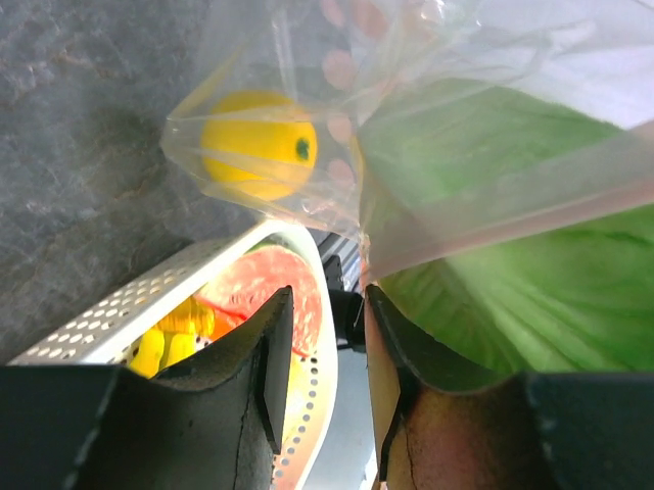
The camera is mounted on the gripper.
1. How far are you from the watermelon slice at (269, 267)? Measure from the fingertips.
15.5 centimeters.
